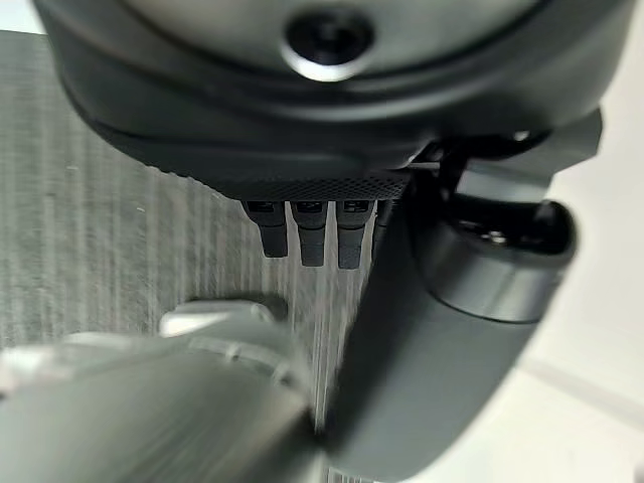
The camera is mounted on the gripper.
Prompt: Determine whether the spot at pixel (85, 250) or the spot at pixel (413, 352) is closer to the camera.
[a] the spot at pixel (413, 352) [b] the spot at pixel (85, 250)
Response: a

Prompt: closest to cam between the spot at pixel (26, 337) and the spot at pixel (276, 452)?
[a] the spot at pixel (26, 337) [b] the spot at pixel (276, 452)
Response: b

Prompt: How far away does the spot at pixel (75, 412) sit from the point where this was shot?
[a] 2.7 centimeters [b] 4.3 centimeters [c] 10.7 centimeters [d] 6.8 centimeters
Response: c

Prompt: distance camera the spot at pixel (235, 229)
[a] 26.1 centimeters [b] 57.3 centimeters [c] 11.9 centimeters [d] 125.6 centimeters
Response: b

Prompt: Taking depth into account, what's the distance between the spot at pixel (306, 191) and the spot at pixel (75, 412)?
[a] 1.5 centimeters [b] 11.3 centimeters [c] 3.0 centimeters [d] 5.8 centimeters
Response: b

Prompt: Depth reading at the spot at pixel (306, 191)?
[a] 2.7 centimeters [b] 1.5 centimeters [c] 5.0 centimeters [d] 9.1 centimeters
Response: d

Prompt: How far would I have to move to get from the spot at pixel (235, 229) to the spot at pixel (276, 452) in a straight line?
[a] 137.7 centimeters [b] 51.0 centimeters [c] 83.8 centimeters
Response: b

